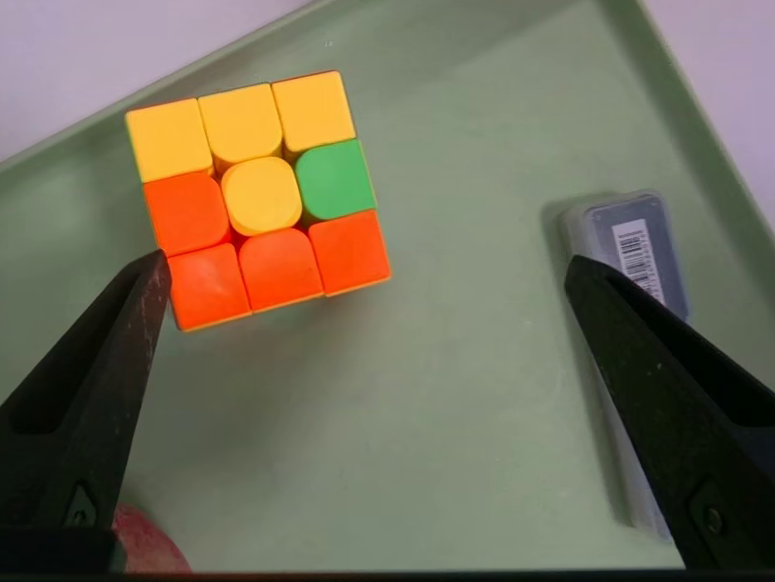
The breadth of the puzzle cube at (259, 198) is about six centimetres.
